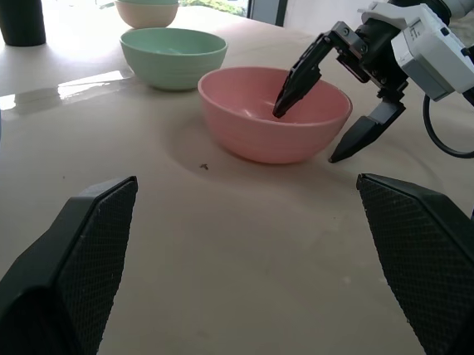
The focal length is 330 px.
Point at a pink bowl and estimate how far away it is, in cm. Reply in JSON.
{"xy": [237, 95], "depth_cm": 33.2}
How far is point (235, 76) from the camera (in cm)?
32.5
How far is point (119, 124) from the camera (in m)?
0.33
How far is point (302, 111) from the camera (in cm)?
31.8
